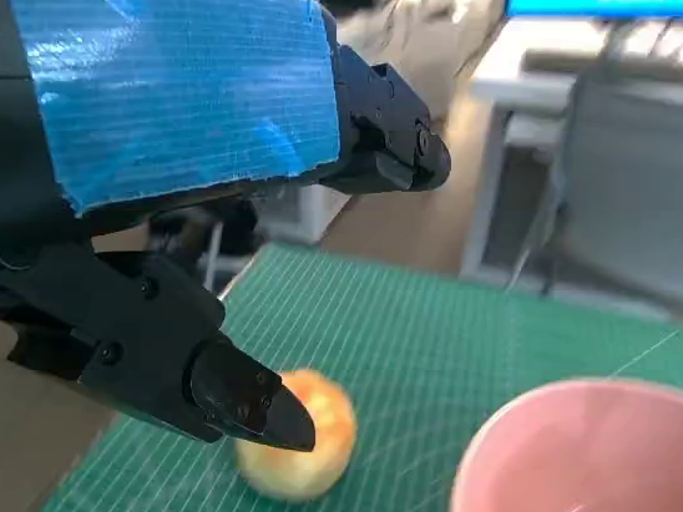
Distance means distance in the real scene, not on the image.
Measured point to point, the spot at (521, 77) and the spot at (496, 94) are 0.06 m apart.
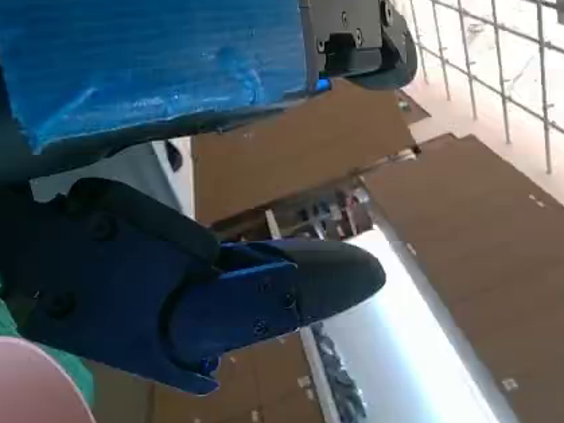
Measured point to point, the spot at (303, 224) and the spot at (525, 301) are 1.94 m apart.
